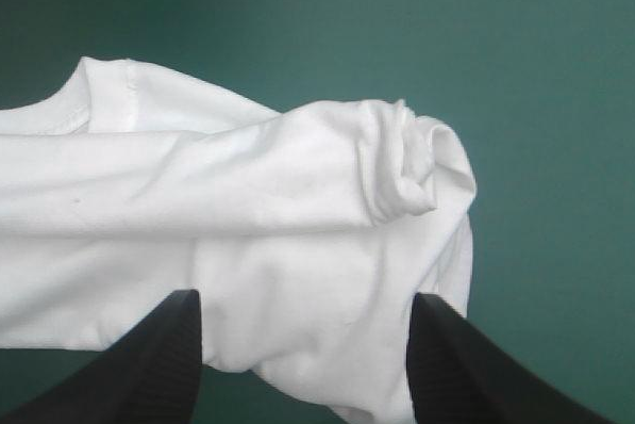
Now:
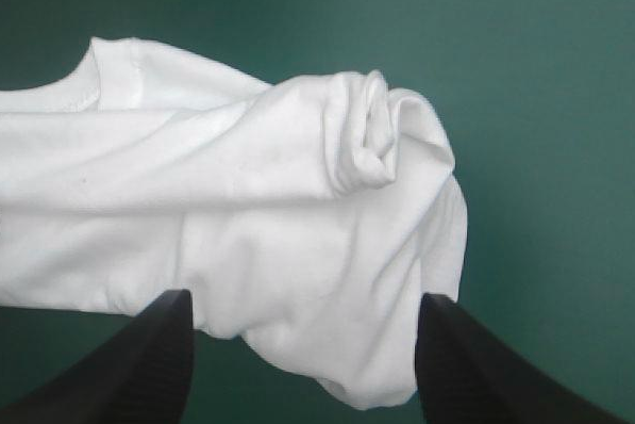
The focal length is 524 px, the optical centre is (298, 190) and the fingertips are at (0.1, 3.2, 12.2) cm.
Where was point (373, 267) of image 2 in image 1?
[403, 293]
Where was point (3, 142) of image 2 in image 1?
out of view
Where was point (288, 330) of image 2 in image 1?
[312, 359]
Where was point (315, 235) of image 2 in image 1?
[340, 261]
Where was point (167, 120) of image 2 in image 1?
[173, 143]
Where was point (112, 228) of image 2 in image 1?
[108, 255]
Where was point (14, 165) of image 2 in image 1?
out of view
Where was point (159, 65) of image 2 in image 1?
[156, 87]
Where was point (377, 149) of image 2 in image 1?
[417, 177]
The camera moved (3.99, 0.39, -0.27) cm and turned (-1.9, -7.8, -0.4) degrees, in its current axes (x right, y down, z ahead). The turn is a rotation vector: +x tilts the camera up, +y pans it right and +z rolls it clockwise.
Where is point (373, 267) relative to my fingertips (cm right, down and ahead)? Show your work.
In image 1: (403, 293)
Lens distortion: small
With the camera's turn undone = (403, 293) rotated by (1.9, 7.8, 0.4) degrees = (478, 280)
Parallax in x = 478 - 373 = 105 px
Pixels from centre = 478 - 298 = 180 px
Depth = (focal length * move right - pixels from centre * move ahead) / parallax = (524 * 3.99 - 180 * (-0.27)) / 105 = (2090.76 - (-48.6)) / 105 = 2139.36 / 105 = 20.4 cm
Right of the camera = (x - centre x) * depth / focal length = (373 - 298) * 20.4 / 524 = 2.9 cm
Down from the camera = (y - centre y) * depth / focal length = (267 - 190) * 20.4 / 524 = 3.0 cm
Offset = (right, down, depth) - fingertips = (2.9, 3.0, 20.4) - (0.1, 3.2, 12.2) = (2.8, -0.2, 8.2) cm
Would closing now pinch that exact spot? no
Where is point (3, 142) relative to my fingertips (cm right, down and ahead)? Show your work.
In image 1: out of view, so can't triangulate
Estimated depth: about 31.1 cm
Right of the camera: about -17.3 cm
Down from the camera: about -2.8 cm
Offset = (right, down, depth) - fingertips = (-17.3, -2.8, 31.1) - (0.1, 3.2, 12.2) = (-17.4, -6.0, 18.9) cm
Would closing now pinch that exact spot? no
